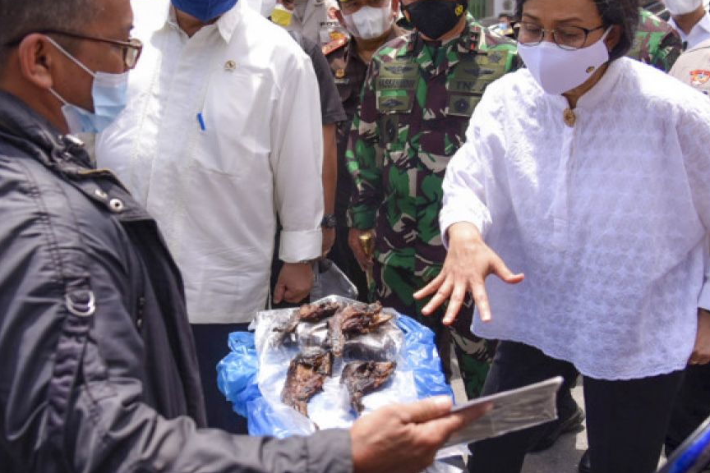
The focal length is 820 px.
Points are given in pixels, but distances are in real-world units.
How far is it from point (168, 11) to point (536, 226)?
1.44 m

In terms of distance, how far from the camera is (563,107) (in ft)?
7.59

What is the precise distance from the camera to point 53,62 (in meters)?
1.37

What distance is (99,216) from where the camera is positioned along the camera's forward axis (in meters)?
1.29

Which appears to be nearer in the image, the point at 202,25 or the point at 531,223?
the point at 531,223

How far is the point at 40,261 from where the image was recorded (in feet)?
3.79

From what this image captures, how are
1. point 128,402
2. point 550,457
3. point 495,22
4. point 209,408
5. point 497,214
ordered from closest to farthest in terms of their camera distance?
point 128,402 < point 497,214 < point 209,408 < point 550,457 < point 495,22

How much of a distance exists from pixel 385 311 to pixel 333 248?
1.90 m

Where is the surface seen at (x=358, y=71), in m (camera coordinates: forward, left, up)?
(4.56, -0.02, 0.92)

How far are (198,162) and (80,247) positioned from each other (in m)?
1.50

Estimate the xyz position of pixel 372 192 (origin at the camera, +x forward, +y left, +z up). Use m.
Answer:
(3.61, -0.08, 0.19)

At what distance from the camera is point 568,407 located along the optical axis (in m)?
3.83

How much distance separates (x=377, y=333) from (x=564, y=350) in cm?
58

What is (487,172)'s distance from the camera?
240cm

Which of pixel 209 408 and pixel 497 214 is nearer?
pixel 497 214

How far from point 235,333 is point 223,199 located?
0.45 m

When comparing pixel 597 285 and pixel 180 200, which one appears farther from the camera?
pixel 180 200

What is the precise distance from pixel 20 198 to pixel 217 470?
0.50 meters

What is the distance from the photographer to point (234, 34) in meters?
2.77

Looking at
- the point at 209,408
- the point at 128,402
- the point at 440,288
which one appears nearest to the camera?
the point at 128,402

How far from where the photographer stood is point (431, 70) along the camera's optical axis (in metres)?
3.37

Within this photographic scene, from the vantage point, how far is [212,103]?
2671mm

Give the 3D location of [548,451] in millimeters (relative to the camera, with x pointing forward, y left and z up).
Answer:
(3774, -861, -958)
